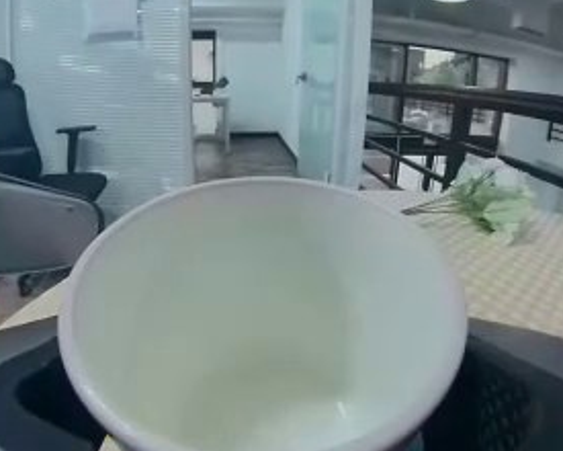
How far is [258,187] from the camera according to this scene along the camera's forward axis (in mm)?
93

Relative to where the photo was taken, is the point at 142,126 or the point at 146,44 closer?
the point at 146,44

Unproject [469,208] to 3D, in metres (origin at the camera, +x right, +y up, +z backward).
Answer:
(0.298, 0.019, -0.449)

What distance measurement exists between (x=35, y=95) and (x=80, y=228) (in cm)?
195.5

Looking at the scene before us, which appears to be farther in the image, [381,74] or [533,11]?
[381,74]

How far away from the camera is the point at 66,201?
88 millimetres

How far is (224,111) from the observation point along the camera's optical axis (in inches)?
145.20

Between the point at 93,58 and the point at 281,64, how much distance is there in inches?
120.89

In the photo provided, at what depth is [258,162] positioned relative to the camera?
3.35 metres

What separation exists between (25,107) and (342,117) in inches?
71.06

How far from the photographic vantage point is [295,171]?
3.13 metres

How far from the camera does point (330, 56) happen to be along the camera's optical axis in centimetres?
166.5

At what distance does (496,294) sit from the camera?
0.31 m

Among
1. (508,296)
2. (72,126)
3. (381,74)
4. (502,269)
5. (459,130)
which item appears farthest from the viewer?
(381,74)

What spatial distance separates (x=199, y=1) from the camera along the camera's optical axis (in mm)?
3193

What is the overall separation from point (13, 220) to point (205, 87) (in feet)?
13.56

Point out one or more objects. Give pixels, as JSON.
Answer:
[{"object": "white cup", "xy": [263, 343]}]

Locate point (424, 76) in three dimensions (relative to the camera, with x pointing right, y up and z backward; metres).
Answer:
(2.488, 2.450, -4.573)
